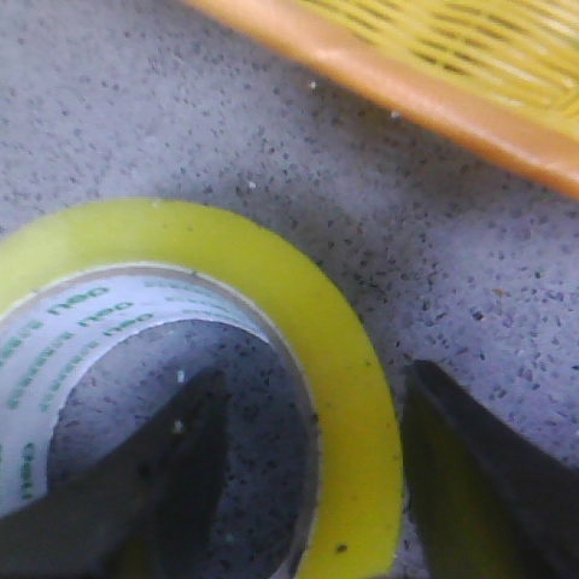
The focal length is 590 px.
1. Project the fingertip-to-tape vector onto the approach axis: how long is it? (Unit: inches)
0.6 inches
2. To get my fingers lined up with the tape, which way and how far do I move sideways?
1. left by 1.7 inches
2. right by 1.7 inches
1.
